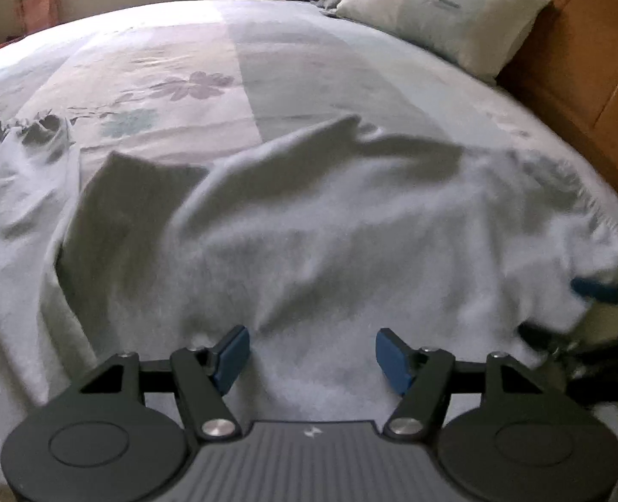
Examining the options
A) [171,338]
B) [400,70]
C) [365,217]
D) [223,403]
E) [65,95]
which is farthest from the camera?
[400,70]

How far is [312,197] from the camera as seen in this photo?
9.15 inches

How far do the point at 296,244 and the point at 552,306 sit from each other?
21.2cm

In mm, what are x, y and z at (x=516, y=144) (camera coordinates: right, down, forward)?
(340, -178, 419)

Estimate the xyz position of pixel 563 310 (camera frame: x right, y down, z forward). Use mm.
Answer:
(213, 48, 198)

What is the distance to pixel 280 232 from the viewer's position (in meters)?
0.205

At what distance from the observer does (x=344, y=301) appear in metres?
0.182

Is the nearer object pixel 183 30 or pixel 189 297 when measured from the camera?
pixel 189 297

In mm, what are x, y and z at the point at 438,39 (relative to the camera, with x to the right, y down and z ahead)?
(357, -591, 684)

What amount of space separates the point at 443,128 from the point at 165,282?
38.6 centimetres

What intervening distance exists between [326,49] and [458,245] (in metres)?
0.504

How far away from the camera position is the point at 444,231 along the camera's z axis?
0.756ft

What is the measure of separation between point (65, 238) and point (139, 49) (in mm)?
507

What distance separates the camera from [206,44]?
1.556ft

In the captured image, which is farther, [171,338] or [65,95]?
[65,95]

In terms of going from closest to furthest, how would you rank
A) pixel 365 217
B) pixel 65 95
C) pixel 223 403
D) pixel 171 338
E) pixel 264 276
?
pixel 223 403, pixel 171 338, pixel 264 276, pixel 365 217, pixel 65 95

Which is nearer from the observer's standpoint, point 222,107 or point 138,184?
point 138,184

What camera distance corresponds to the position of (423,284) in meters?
0.198

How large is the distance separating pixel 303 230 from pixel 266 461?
0.166 m

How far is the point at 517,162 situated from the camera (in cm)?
30.9

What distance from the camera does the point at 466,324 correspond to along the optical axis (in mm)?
182

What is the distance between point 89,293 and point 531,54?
1039mm

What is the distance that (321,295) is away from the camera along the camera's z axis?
181 mm
